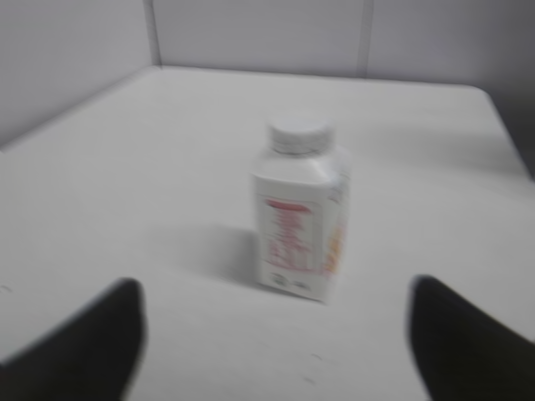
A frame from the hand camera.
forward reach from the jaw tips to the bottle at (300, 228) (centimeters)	16
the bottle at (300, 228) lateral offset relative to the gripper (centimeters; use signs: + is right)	+2
